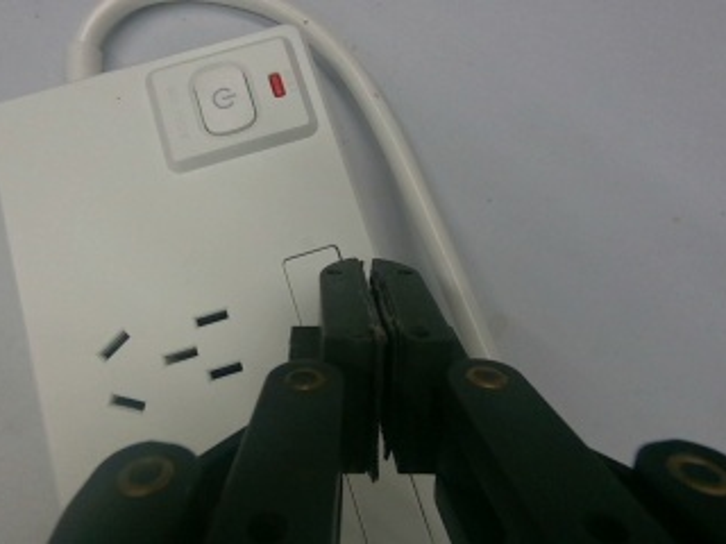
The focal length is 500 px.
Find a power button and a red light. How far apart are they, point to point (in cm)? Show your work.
Power button: pixel (221, 85), depth: about 12.1 cm
Red light: pixel (277, 85), depth: about 12.1 cm
Difference across the image: about 1.4 cm
Depth difference = 12.1 - 12.1 = 0.0 cm
Total distance = sqrt(difference across the image^2 + depth difference^2) = sqrt(1.4^2 + 0.0^2) = 1.4 cm
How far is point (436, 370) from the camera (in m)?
0.073
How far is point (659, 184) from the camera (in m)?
0.144
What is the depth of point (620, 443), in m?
0.130
